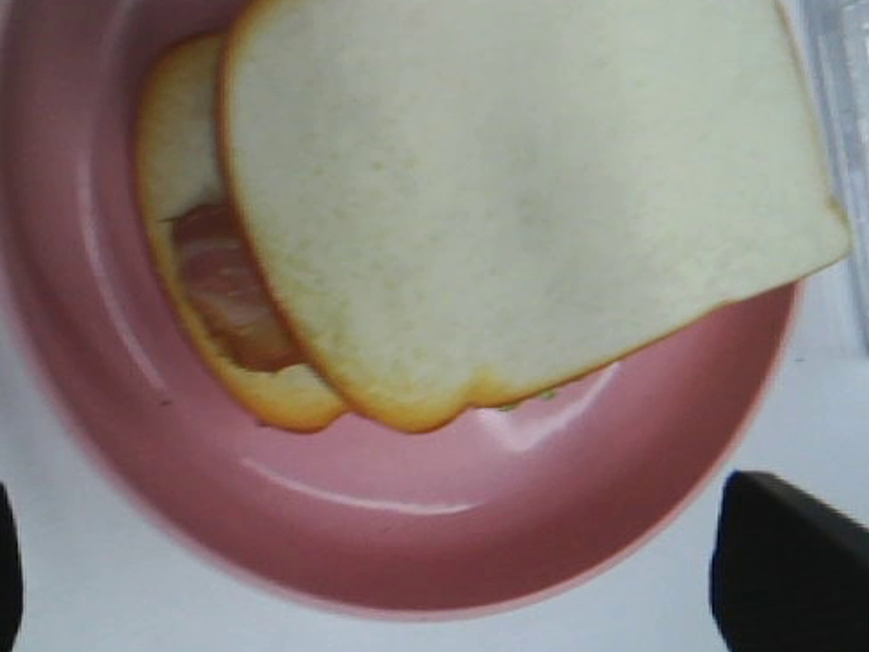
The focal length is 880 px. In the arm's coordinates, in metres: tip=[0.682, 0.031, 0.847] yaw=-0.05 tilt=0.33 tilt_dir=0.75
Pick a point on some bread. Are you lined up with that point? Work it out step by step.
Bread: pixel (519, 143)
Spot straight below the gripper: (269, 390)
Offset right in the picture ≈ 0.049 m
Offset up in the picture ≈ 0.059 m
Picture right, in the arm's axes = (cos(yaw), sin(yaw)) = (cos(-0.05), sin(-0.05)) = (0.999, -0.050)
Picture up, in the arm's axes = (-sin(yaw), cos(yaw)) = (0.050, 0.999)
Move = offset right * picture right + offset up * picture up = 0.049 * (0.999, -0.050) + 0.059 * (0.050, 0.999) = (0.052, 0.056) m
Goal = tip + move = (0.682, 0.031) + (0.052, 0.056) = (0.734, 0.087) m
Length of the move = sqrt(0.052^2 + 0.056^2) = 0.076 m
Lined up (within 0.02 m)? 0.076 >= 0.02, so no
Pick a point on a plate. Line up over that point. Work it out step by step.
Plate: pixel (490, 512)
Spot straight below the gripper: (269, 390)
Offset right in the picture ≈ 0.065 m
Offset up in the picture ≈ -0.042 m
Picture right, in the arm's axes = (cos(yaw), sin(yaw)) = (cos(-0.05), sin(-0.05)) = (0.999, -0.050)
Picture up, in the arm's axes = (-sin(yaw), cos(yaw)) = (0.050, 0.999)
Move = offset right * picture right + offset up * picture up = 0.065 * (0.999, -0.050) + (-0.042) * (0.050, 0.999) = (0.063, -0.045) m
Goal = tip + move = (0.682, 0.031) + (0.063, -0.045) = (0.745, -0.014) m
Length of the move = sqrt(0.063^2 + (-0.045)^2) = 0.077 m
Lined up before moving (within 0.02 m)? 0.077 >= 0.02, so no
